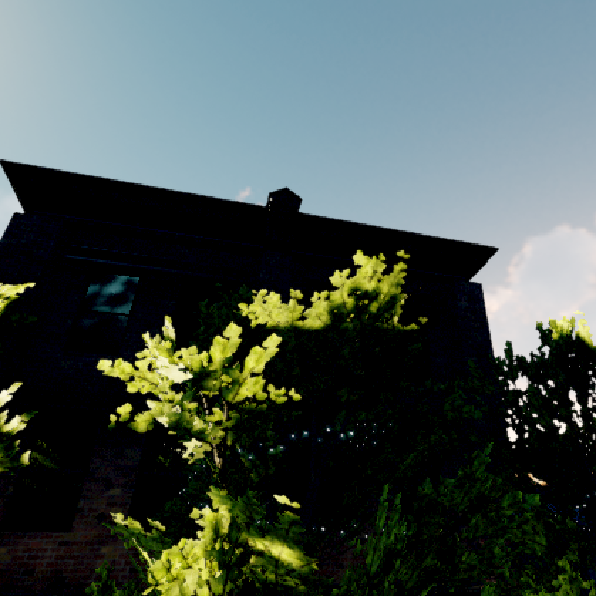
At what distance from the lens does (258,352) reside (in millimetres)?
4174

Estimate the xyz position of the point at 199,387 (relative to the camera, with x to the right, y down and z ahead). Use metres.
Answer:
(-0.81, 0.77, 4.19)

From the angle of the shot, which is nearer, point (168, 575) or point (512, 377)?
point (168, 575)

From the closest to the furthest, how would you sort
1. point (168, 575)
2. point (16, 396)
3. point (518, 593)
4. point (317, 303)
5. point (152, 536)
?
point (168, 575)
point (152, 536)
point (317, 303)
point (518, 593)
point (16, 396)

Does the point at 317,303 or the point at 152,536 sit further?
the point at 317,303

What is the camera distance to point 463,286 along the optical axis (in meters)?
11.6

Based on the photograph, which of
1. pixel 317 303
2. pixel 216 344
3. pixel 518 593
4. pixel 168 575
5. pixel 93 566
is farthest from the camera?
pixel 93 566

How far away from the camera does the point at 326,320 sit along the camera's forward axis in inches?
239

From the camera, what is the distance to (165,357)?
14.1 feet

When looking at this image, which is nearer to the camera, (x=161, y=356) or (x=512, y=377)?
(x=161, y=356)

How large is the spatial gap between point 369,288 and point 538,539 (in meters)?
4.64

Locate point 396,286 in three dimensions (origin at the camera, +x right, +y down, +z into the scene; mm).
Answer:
(1406, -164, 6230)

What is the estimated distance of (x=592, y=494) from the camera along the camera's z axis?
7.70m

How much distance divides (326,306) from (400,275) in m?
1.14

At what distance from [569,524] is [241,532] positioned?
5.51 metres

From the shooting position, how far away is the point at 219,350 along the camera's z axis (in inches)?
167

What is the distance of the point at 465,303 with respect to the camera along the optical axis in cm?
1133

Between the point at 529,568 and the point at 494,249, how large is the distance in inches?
304

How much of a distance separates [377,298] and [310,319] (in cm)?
98

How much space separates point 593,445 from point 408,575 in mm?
5192

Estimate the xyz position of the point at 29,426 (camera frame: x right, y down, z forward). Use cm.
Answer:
(-453, 217, 877)

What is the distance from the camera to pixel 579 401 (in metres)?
7.54

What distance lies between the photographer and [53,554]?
807 cm
